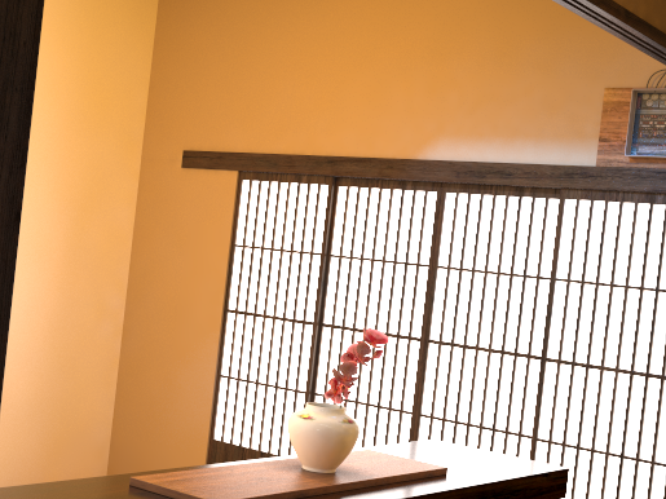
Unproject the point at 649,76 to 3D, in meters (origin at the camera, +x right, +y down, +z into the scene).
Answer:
(1.42, -0.77, 5.26)

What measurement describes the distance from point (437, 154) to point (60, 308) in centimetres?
241

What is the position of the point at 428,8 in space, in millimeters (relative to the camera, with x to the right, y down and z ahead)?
(487, -1236, 5952)

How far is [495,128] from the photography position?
5681 mm

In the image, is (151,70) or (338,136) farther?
(151,70)

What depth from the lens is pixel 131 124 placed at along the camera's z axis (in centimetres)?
698

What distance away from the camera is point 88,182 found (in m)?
6.73

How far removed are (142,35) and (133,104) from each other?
424 millimetres

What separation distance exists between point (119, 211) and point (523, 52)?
2682mm

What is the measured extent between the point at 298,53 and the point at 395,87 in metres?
0.69

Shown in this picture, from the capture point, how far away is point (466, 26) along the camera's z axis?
582 centimetres

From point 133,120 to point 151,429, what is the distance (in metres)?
1.89

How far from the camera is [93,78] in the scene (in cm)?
670

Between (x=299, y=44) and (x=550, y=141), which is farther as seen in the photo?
(x=299, y=44)

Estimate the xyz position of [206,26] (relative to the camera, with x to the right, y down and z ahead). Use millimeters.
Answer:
(-758, -1329, 6831)

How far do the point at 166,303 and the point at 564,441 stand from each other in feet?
8.59

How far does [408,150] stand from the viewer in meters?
5.96

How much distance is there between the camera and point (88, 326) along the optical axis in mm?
6820

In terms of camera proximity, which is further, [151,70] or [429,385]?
[429,385]

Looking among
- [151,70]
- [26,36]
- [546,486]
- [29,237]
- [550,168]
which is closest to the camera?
[26,36]

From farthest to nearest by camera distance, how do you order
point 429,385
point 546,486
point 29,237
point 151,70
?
1. point 429,385
2. point 151,70
3. point 29,237
4. point 546,486

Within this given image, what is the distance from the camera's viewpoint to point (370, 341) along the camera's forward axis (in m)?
3.13

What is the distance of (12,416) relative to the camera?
6397 millimetres
